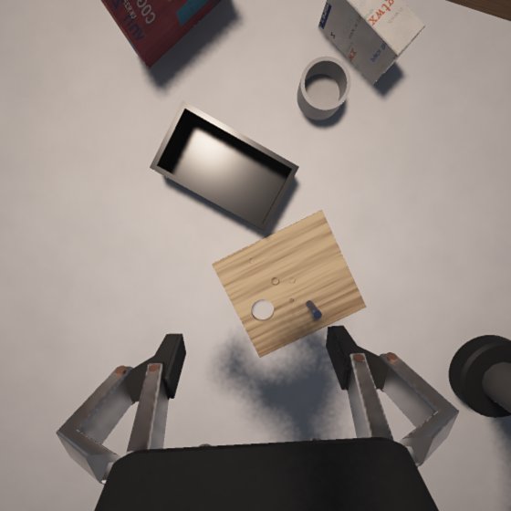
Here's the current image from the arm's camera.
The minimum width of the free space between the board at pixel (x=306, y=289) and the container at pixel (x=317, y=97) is 9 cm.
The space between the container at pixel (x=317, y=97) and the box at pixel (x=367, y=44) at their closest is 2 cm.
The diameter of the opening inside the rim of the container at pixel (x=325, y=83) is 4 cm.
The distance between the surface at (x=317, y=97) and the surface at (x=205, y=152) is 13 cm.
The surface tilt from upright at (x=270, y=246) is 90 deg.
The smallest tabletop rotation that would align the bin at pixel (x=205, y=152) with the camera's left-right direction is 29 deg.
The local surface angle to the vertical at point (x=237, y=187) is 90 deg.
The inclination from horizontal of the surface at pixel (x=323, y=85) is 0 deg.
